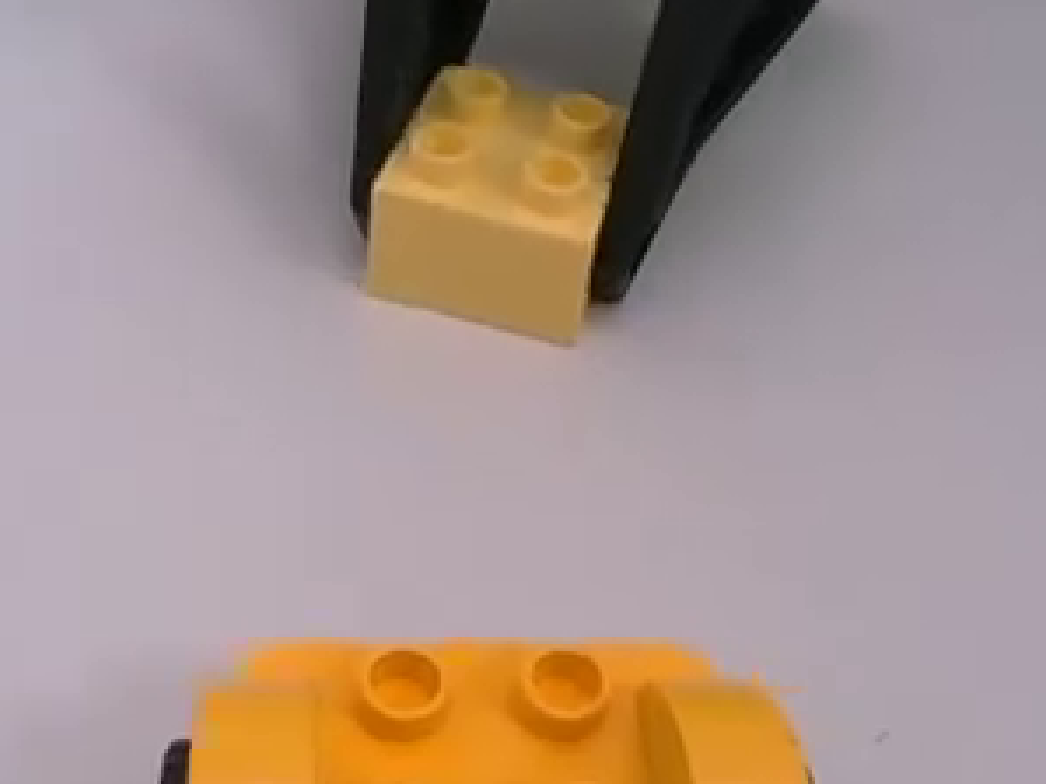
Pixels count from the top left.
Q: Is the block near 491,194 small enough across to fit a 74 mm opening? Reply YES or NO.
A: YES
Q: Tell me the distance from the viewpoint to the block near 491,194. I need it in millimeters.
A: Approx. 194 mm
